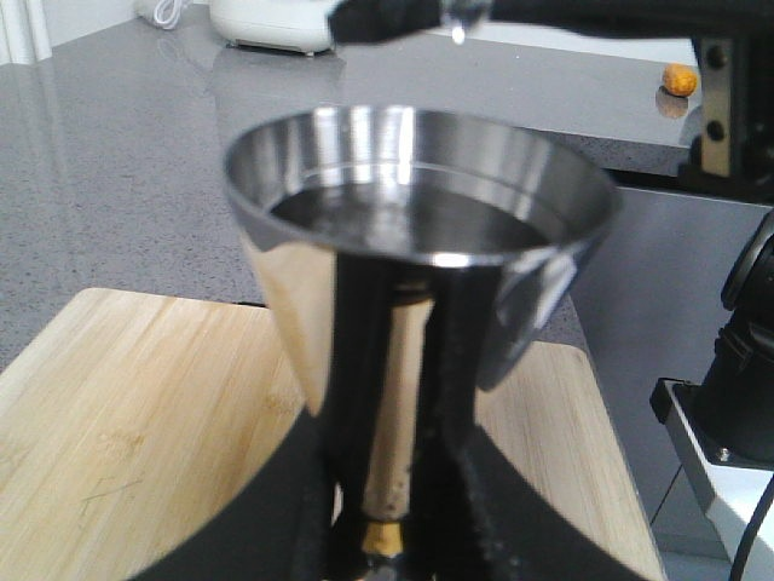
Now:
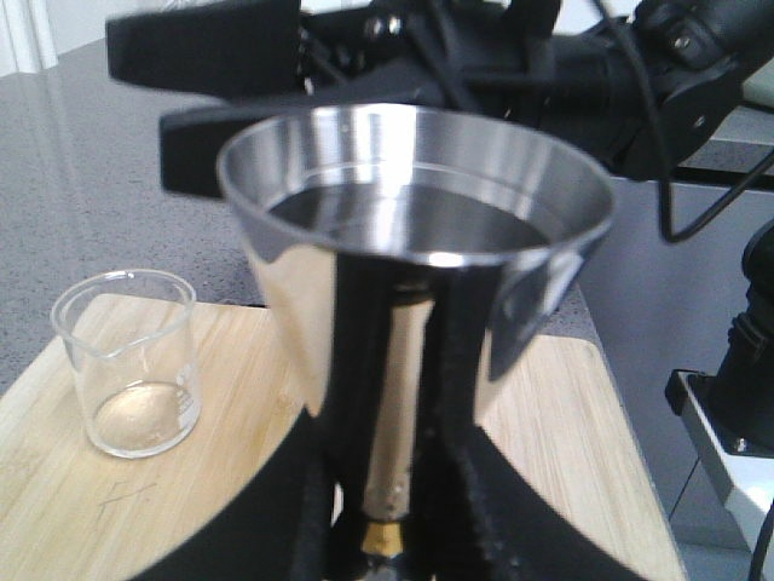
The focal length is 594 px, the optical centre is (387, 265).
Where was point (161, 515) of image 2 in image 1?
[146, 512]
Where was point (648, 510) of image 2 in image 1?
[632, 517]
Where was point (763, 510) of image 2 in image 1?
[744, 520]
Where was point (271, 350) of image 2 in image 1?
[260, 349]
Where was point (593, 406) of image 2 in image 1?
[580, 412]
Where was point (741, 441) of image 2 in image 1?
[724, 450]
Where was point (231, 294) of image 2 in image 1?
[222, 292]
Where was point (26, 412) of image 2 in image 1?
[11, 405]
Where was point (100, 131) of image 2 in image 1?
[93, 124]
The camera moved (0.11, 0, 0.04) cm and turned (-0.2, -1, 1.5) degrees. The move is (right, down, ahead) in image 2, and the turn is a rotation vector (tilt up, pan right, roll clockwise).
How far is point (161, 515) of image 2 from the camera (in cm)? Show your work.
Match in image 1: (146, 512)
Lens distortion: small
Corrected for the turn = (146, 512) rotated by (0.2, 1, -1.5) degrees = (165, 514)
Parallax in x = 165 - 161 = 4 px, too small to triangulate
Estimated depth ≈ 21.9 cm
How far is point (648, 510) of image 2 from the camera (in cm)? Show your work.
Match in image 1: (632, 517)
Lens distortion: small
Corrected for the turn = (632, 517) rotated by (0.2, 1, -1.5) degrees = (650, 510)
Parallax in x = 650 - 648 = 2 px, too small to triangulate
Estimated depth ≈ 23.7 cm
